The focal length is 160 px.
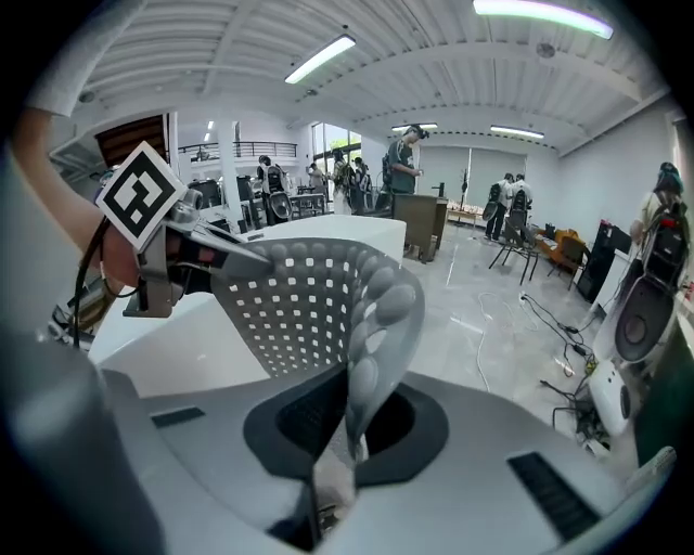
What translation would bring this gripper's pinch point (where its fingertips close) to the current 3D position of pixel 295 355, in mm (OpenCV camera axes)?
(-59, 38, 86)

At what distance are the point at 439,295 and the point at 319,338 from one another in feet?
4.397

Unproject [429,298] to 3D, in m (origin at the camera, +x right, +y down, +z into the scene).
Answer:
(0.654, 0.127, 1.225)

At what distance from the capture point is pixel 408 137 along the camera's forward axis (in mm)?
1576

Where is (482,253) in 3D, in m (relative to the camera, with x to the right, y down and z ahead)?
(2.128, -0.471, 2.163)

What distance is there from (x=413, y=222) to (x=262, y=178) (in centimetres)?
237.8

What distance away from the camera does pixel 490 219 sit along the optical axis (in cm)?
281.6

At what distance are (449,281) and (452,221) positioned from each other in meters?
4.237

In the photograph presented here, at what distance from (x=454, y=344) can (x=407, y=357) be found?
40.34 inches

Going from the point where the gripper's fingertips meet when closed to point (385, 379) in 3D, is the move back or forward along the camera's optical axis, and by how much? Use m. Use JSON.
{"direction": "back", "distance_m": 0.038}

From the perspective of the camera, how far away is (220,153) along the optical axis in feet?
6.296

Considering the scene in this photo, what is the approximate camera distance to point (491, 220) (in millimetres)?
2852

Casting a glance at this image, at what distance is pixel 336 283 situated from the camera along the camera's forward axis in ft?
0.551

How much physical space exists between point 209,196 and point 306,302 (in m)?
3.539

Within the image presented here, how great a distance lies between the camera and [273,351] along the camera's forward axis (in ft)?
0.635

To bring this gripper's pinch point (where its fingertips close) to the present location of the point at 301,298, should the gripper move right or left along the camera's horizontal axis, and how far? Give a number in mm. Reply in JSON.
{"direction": "left", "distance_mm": 42}

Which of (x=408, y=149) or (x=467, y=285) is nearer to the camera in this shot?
(x=467, y=285)

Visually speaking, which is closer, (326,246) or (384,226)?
(326,246)

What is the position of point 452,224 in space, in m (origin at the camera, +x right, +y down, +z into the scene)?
(3.094, -1.708, 4.222)

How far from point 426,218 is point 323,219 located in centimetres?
108.2

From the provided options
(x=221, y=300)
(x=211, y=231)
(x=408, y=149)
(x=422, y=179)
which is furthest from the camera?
(x=422, y=179)

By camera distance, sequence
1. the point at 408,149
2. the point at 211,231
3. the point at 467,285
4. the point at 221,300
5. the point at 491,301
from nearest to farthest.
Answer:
the point at 211,231 → the point at 221,300 → the point at 491,301 → the point at 467,285 → the point at 408,149

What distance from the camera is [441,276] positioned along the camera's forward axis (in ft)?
4.982

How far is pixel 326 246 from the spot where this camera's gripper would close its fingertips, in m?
0.129

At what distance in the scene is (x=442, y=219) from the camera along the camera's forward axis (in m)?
2.022

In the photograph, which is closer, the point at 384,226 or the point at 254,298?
the point at 254,298

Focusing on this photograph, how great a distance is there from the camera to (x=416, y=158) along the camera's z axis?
4354 mm
